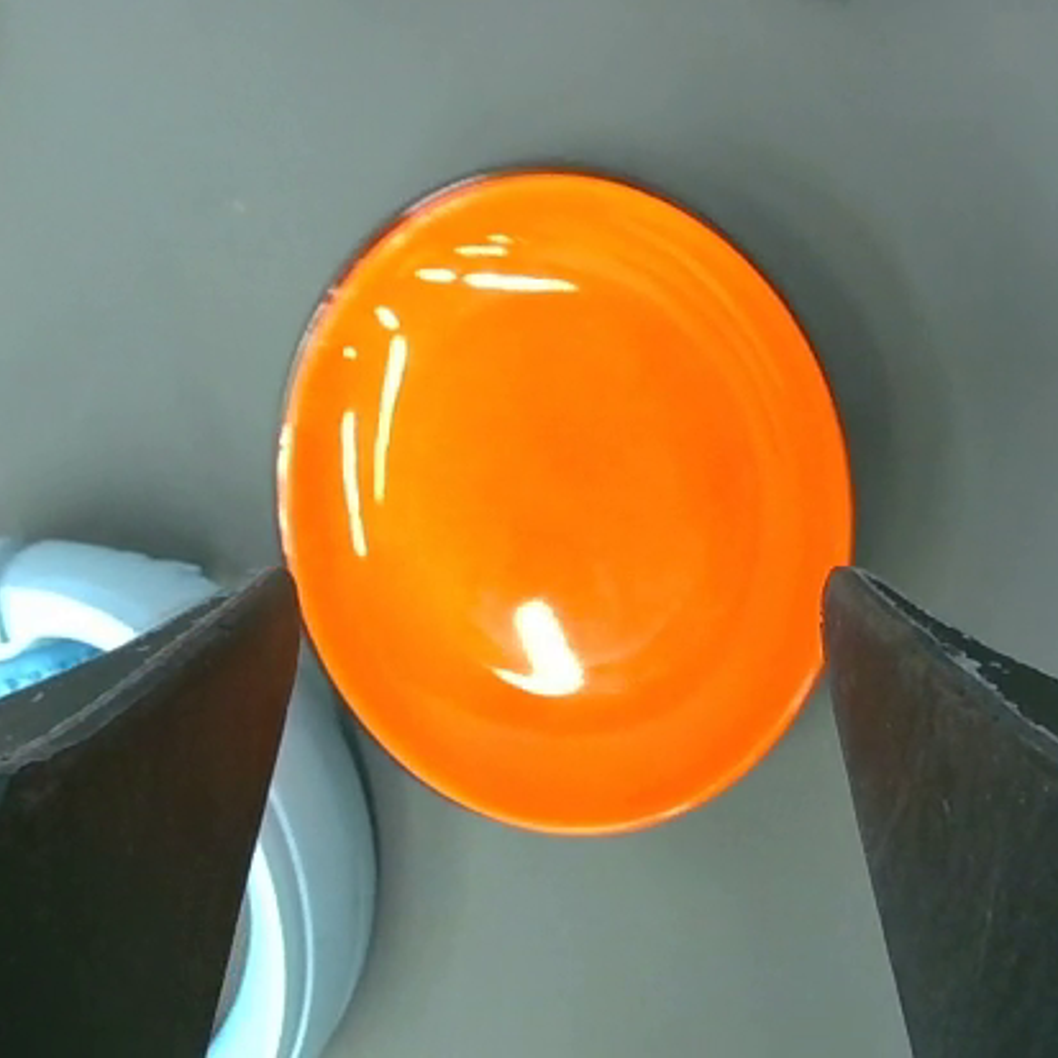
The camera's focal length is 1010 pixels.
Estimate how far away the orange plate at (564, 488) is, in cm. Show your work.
Real size ≈ 14.8 cm
Opposite edges: (566, 172), (566, 831)
Size in pixels = 831 − 172 = 659 px
Depth = focal length × real size / size in pixels = 1010 × 14.8 / 659 = 22.7 cm
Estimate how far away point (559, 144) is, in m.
0.253
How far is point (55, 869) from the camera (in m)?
0.079
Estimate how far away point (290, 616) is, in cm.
14.3
